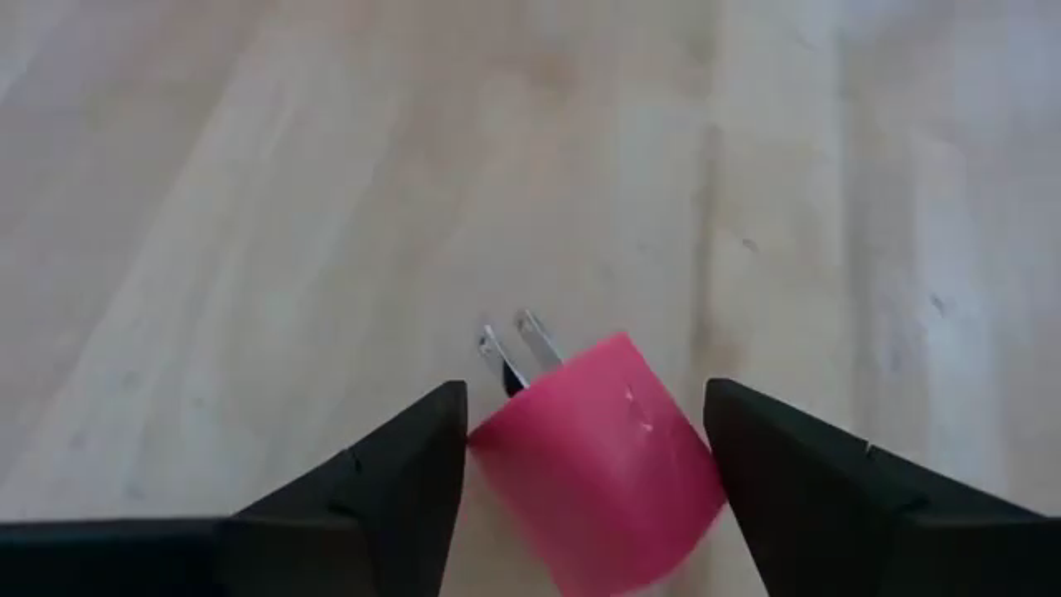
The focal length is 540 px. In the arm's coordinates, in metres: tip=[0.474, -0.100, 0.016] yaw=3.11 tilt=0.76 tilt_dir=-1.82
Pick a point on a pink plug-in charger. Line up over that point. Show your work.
Pink plug-in charger: at (599, 456)
Going straight down, the gripper lands at: (584, 397)
Error right in the image: about -0.001 m
Error up in the image: about -0.013 m
Image right, in the arm's axes = (cos(yaw), sin(yaw)) = (cos(3.11), sin(3.11)) = (-1.000, 0.032)
Image up, in the arm's axes = (-sin(yaw), cos(yaw)) = (-0.032, -1.000)
Move = error right * image right + error up * image up = -0.001 * (-1.000, 0.032) + (-0.013) * (-0.032, -1.000) = (0.001, 0.013) m
New position = tip + move = (0.474, -0.100) + (0.001, 0.013) = (0.475, -0.087) m
Length of the move = sqrt(0.001^2 + 0.013^2) = 0.013 m
Lined up before moving (within 0.02 m)? 0.013 < 0.02, so yes
